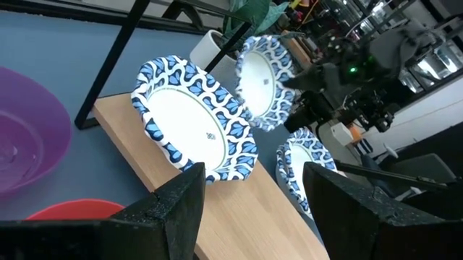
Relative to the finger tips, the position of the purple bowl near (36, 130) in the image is higher.
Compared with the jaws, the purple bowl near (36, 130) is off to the left.
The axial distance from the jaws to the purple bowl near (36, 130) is 13 cm.
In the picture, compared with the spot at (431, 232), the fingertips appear higher.
